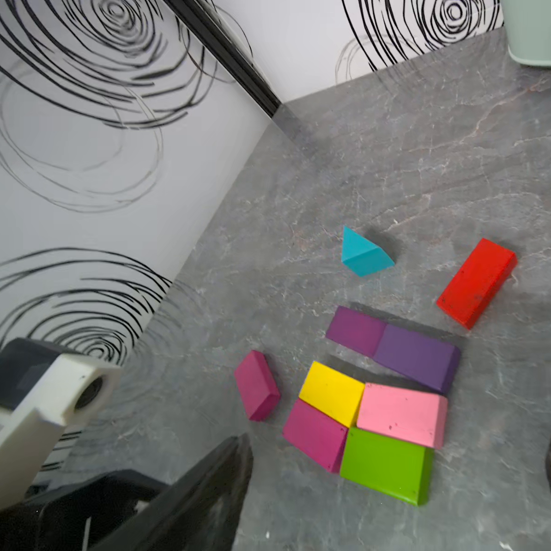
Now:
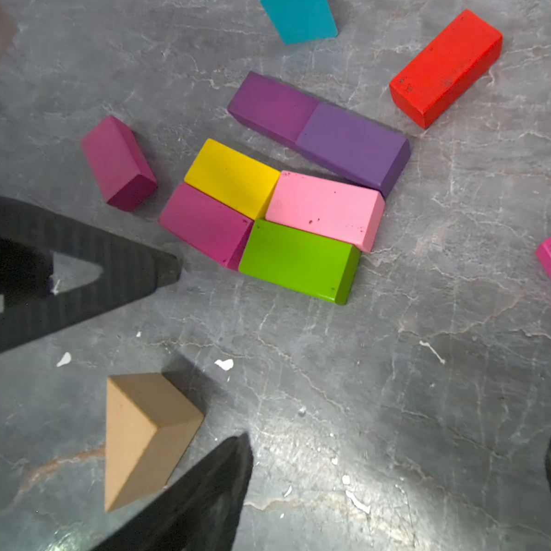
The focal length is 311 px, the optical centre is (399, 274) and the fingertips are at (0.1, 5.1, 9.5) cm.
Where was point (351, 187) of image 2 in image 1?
[418, 393]
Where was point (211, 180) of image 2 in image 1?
[316, 395]
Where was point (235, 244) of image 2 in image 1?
[336, 450]
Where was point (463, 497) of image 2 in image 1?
out of view
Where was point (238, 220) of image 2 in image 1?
[337, 428]
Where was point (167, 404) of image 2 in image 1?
out of view
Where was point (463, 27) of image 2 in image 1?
[482, 252]
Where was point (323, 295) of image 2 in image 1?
[406, 498]
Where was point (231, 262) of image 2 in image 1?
[334, 467]
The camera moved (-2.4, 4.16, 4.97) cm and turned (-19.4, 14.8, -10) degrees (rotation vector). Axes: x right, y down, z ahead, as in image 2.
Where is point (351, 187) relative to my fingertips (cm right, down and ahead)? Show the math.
In image 1: (418, 393)
Lens distortion: small, but non-square pixels can throw off triangulation
Estimated depth ≈ 16.6 cm
Right of the camera ≈ -2.5 cm
Down from the camera ≈ -4.3 cm
Offset = (right, down, depth) − fingertips = (-2.5, -4.3, 16.6) − (0.1, 5.1, 9.5) = (-2.6, -9.4, 7.1) cm
Is that point where the fingertips would close? no
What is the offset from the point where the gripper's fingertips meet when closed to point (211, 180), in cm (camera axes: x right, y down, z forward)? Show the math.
In image 1: (316, 395)
Lens distortion: small, but non-square pixels can throw off triangulation
Estimated depth ≈ 18.6 cm
Right of the camera ≈ -11.2 cm
Down from the camera ≈ -5.2 cm
Offset = (right, down, depth) − fingertips = (-11.2, -5.2, 18.6) − (0.1, 5.1, 9.5) = (-11.3, -10.3, 9.1) cm
Is that point where the fingertips would close? no
